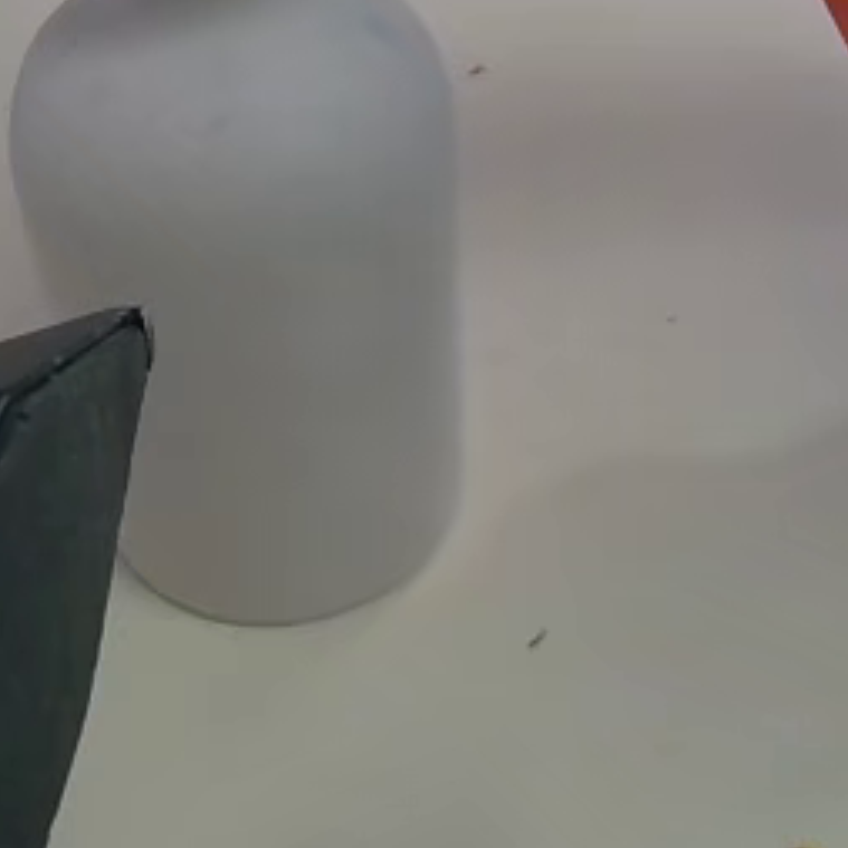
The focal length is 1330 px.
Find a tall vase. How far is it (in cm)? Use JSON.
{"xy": [232, 108], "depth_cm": 19.2}
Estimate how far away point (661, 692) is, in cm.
23.9
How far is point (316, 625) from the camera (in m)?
0.251
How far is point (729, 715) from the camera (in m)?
0.235
